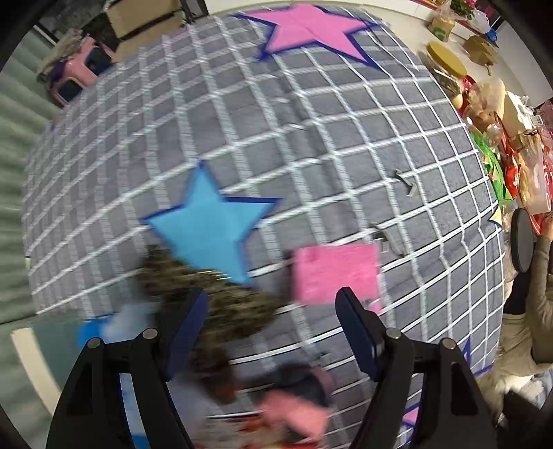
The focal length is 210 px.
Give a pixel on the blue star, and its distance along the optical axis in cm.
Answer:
(211,225), 18.4 cm

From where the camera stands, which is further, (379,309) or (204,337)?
(379,309)

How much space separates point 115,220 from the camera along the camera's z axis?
0.614 ft

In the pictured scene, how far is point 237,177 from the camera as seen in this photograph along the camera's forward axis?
18.4 centimetres

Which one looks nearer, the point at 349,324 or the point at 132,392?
the point at 349,324

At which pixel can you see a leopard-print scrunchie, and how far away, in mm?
(224, 304), 150 mm

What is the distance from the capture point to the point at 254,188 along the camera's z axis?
184 mm

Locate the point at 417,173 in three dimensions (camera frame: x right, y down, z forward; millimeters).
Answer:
(153, -65, 176)

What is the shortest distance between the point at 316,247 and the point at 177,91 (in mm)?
235

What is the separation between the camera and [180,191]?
186mm

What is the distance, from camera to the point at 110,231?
0.187 meters

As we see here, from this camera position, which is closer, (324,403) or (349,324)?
(349,324)

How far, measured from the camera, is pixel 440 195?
0.570ft

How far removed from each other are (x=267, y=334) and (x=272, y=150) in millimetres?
167

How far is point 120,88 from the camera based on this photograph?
0.193m

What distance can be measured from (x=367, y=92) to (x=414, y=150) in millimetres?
83

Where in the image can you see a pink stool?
[76, 73]

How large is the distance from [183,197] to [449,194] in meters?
0.285

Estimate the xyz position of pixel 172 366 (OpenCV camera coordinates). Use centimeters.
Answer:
(-3.6, 4.8, 6.1)

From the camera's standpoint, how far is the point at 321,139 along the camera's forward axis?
181 millimetres

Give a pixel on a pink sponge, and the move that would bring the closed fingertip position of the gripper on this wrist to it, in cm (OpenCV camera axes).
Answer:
[337, 273], offset (5.3, -0.5, 3.1)
